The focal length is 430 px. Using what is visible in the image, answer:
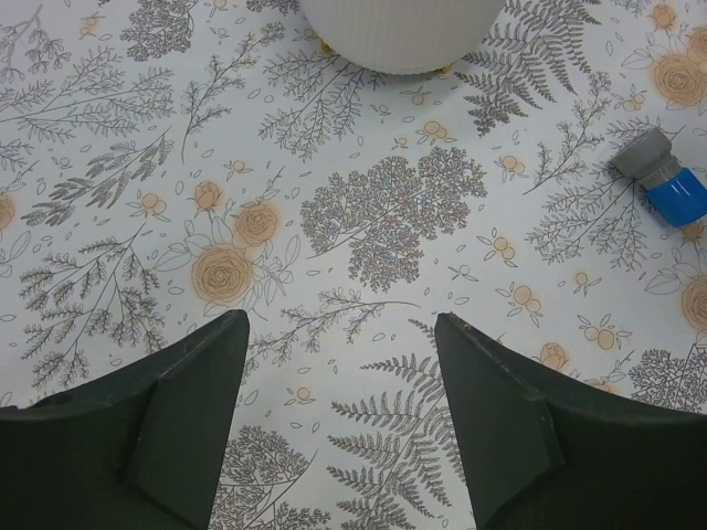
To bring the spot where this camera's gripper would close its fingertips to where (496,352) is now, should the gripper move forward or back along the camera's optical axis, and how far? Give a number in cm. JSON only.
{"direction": "back", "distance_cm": 4.5}

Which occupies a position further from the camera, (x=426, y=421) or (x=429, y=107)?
(x=429, y=107)

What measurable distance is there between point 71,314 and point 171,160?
0.393 ft

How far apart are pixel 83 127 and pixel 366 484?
11.99 inches

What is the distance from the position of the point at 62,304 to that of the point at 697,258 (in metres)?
0.43

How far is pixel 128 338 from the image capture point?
0.894ft

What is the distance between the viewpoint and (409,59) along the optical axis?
277 mm

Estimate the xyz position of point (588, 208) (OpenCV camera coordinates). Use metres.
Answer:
(0.170, -0.042, 0.300)

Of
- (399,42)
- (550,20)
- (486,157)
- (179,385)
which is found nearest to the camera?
(179,385)

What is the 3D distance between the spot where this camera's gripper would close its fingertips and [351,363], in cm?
13.1

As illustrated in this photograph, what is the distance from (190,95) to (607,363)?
33.8cm

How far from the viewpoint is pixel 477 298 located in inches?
11.19

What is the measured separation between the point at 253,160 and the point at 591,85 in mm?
256

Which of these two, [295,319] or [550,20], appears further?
[550,20]

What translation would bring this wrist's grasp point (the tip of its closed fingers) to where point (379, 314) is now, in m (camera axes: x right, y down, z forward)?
(0.024, 0.011, 0.131)

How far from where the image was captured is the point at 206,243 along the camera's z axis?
11.28 inches

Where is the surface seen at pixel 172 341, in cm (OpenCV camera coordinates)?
(-10.9, 4.6, 27.3)

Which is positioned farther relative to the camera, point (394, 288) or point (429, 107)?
point (429, 107)

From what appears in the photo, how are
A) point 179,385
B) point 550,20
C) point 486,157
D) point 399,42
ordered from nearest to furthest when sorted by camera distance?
point 179,385 → point 399,42 → point 486,157 → point 550,20

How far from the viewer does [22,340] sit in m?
0.27

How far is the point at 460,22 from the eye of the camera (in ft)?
0.83

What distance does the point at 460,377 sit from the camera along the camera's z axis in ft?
0.39

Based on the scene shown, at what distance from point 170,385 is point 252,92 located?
0.892 ft

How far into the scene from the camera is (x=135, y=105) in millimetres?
306

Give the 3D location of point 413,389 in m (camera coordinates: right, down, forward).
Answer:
(0.043, 0.075, 0.271)

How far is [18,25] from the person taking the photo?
31.6 cm

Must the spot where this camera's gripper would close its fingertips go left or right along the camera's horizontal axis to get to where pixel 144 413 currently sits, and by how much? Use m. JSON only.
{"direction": "left", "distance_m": 0.034}
